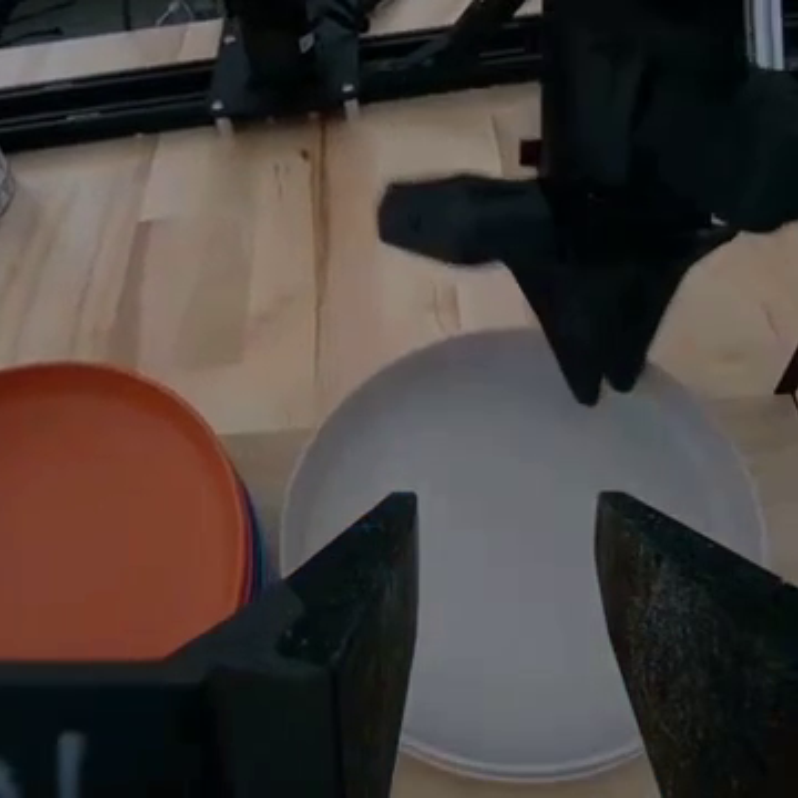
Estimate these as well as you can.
Getting the TCP in line with the orange plate at (x=21, y=530) takes 19 centimeters left and 9 centimeters down.
In the pointing direction, the distance still to close between the jaws and the orange plate at (x=21, y=530) is 16 centimeters.
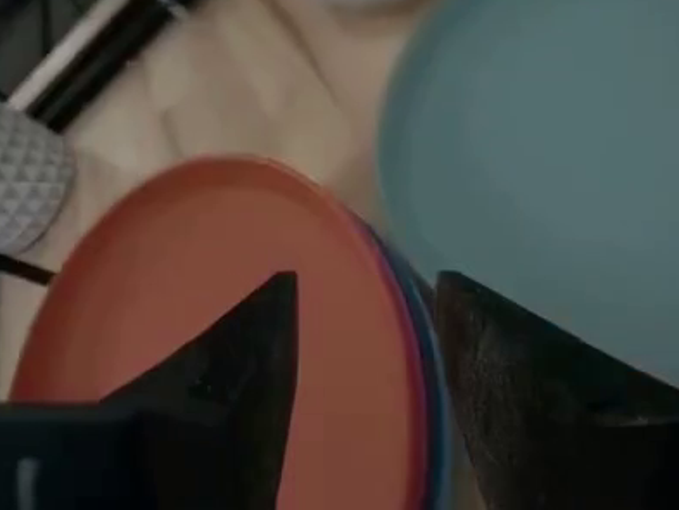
Getting the TCP in line with the blue plate at (x=439, y=465) takes 2 centimeters right and 6 centimeters down.
In the pointing direction, the distance still to close between the jaws and the light teal plate at (x=628, y=130) is 9 centimeters.
